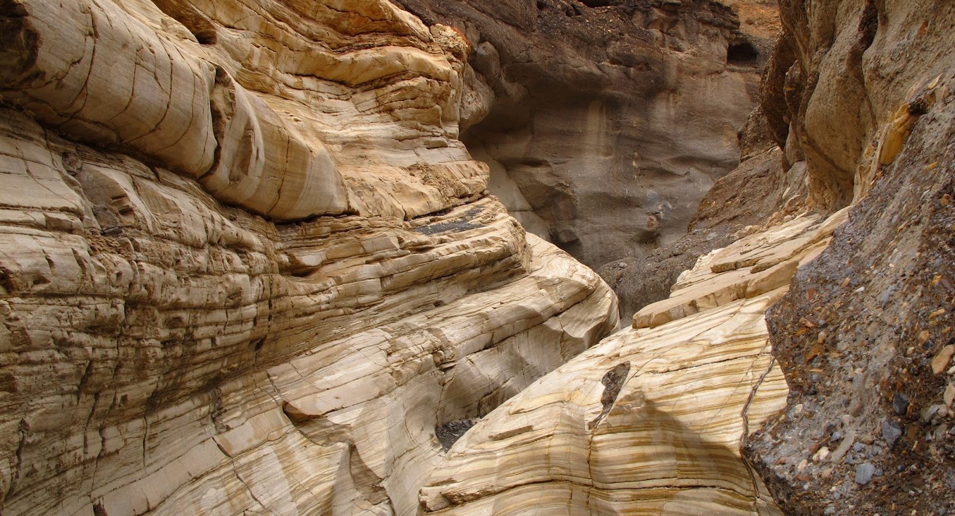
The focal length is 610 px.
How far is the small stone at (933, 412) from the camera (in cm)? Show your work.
Edge pixels: (921, 420), (947, 405)
True size ≈ 11.0 cm
Size in the image = √((947 − 921)² + (420 − 405)²) = 30 px
Depth = focal length × true size ÷ size in the image = 610 × 11.0 ÷ 30 = 223.7 cm
